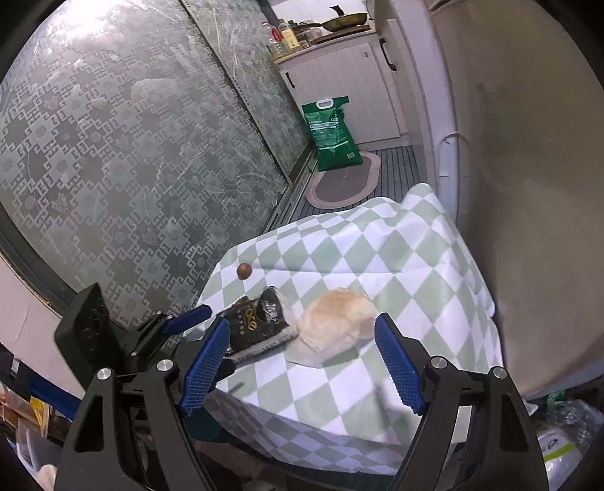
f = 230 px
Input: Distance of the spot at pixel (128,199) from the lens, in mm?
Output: 435 mm
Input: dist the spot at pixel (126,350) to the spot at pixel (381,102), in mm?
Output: 1413 mm
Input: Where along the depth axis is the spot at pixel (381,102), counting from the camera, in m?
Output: 1.024 m
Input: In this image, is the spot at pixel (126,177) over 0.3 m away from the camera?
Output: yep
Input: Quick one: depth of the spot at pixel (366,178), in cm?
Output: 111.1 cm
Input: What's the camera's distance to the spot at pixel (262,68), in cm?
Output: 96.2 cm
